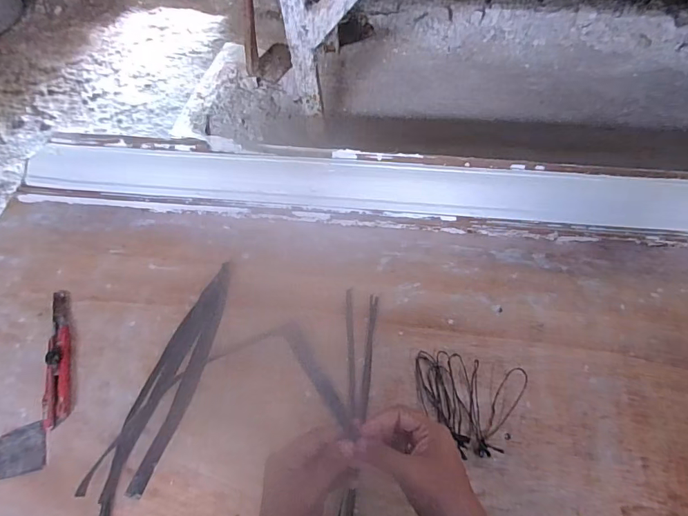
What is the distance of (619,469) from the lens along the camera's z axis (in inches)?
20.27

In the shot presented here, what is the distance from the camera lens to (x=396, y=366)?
585 millimetres

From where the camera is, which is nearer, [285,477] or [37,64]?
[285,477]

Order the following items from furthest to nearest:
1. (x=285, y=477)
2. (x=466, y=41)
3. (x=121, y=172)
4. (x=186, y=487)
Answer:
(x=466, y=41)
(x=121, y=172)
(x=186, y=487)
(x=285, y=477)

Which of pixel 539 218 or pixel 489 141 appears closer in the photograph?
pixel 539 218

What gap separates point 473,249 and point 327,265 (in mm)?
220

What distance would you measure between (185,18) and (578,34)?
1962 mm

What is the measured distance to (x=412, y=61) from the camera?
211.4 cm

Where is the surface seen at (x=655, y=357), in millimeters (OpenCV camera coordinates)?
(405, 130, 578)

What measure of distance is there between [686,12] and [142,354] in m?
2.755

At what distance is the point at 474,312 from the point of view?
0.621 meters

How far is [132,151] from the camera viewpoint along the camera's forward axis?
0.726 meters

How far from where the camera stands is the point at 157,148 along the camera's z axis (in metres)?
0.738

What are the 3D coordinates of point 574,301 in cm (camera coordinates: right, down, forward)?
(32.3, 6.2, 62.2)

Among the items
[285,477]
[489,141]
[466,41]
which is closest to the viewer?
[285,477]

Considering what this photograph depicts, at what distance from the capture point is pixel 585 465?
519 millimetres

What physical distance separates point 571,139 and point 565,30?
0.715 meters

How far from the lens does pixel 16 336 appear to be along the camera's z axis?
62.2cm

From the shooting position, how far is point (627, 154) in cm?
178.1

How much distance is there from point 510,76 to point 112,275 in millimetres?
2038

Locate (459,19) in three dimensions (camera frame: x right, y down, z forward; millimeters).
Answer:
(567, -1177, 2189)

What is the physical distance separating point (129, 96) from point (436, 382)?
2085mm
